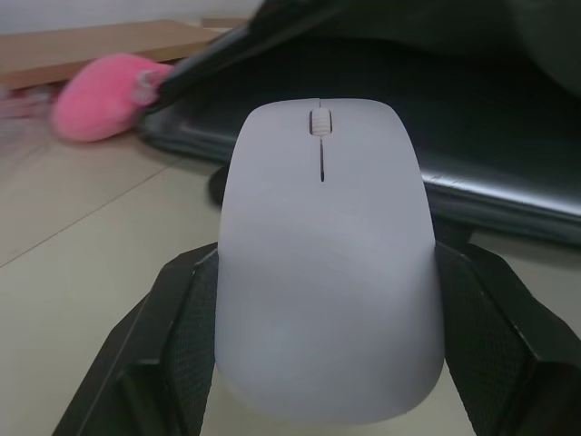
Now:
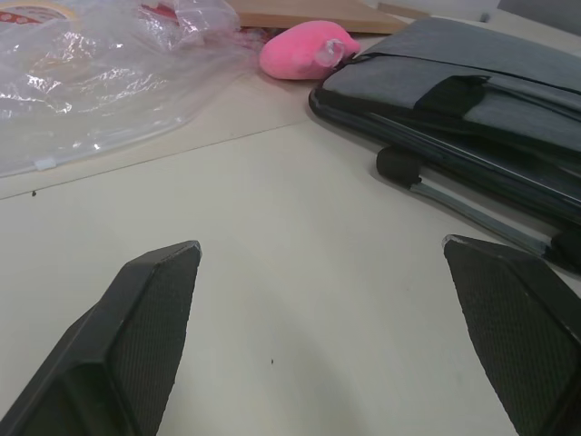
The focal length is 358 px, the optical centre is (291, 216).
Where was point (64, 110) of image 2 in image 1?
out of view
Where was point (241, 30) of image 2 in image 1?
[12, 95]
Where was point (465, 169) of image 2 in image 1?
hidden
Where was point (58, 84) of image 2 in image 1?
out of view
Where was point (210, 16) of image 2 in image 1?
out of view
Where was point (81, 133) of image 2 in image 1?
out of view
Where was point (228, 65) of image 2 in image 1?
[5, 147]
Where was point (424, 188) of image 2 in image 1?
hidden
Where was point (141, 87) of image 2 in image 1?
out of view
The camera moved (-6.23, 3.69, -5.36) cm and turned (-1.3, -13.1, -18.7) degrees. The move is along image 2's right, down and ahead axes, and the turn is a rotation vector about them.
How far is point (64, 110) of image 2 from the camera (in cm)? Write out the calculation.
Same point in image 1: out of view, so can't triangulate
Estimated depth ≈ 27.3 cm
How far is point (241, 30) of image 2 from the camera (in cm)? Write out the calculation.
Same point in image 1: (12, 95)
Lens distortion: small
Corrected for the turn = (12, 95) rotated by (1.3, 13.1, 18.7) degrees = (168, 39)
Parallax in x = 168 - 241 = -73 px
Pixels from centre = 168 - 291 = -123 px
Depth = (focal length * move right - pixels from centre * move ahead) / parallax = (358 * (-6.23) - (-123) * (-5.36)) / (-73) = (-2230.34 - 659.28) / (-73) = -2889.62 / (-73) = 39.6 cm
